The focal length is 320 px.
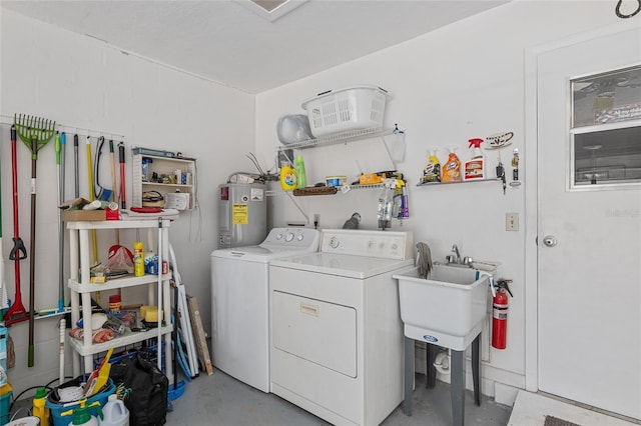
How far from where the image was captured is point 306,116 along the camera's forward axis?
2.90 meters

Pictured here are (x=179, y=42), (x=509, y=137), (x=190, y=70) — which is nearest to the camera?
(x=509, y=137)

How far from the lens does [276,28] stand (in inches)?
90.7

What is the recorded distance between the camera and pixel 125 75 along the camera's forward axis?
259cm

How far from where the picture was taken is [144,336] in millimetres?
2105

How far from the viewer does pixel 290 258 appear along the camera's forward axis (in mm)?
2199

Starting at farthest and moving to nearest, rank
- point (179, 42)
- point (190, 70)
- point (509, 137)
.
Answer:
point (190, 70)
point (179, 42)
point (509, 137)

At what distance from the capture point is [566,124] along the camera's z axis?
187 centimetres

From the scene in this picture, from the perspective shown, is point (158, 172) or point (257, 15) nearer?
point (257, 15)

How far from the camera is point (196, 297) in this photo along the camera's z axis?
10.0 ft

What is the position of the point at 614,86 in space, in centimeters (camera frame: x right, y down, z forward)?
(160, -69, 176)

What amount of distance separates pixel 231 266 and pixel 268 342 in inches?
23.6

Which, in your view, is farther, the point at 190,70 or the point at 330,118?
the point at 190,70

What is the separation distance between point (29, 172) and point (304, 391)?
2303 millimetres

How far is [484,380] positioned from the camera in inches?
84.0

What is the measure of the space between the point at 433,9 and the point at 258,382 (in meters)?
2.73

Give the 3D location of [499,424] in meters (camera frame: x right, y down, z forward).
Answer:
(1.02, 1.21, 1.84)

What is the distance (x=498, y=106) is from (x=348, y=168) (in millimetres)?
1207

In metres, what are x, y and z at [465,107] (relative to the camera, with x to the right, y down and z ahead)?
(0.99, -0.72, 2.21)

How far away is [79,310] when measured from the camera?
6.95 ft

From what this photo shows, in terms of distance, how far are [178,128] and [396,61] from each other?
197cm

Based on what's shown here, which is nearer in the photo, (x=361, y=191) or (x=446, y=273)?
(x=446, y=273)

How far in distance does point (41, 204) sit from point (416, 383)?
9.45 feet
